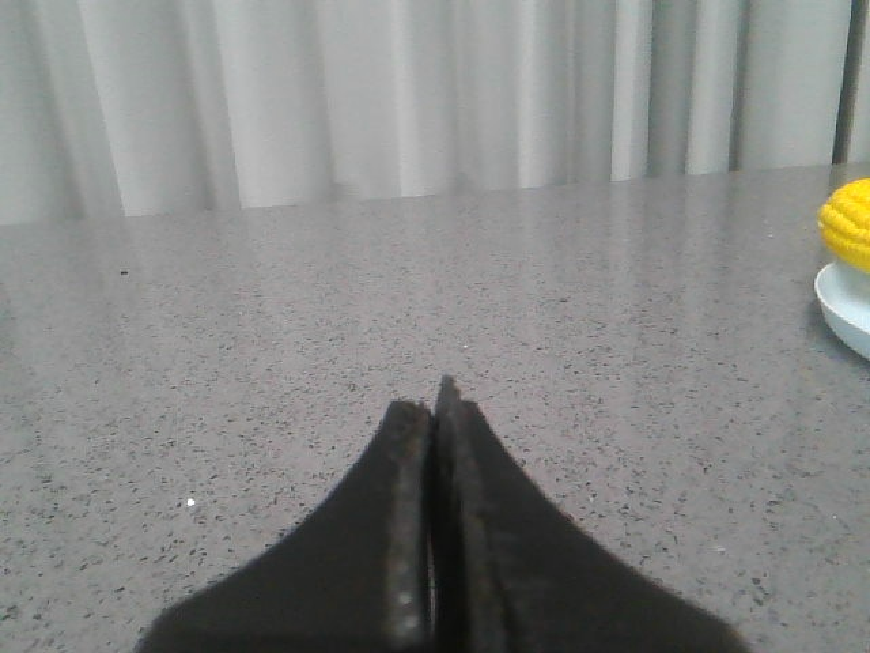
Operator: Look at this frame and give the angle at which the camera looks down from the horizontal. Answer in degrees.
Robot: 24°
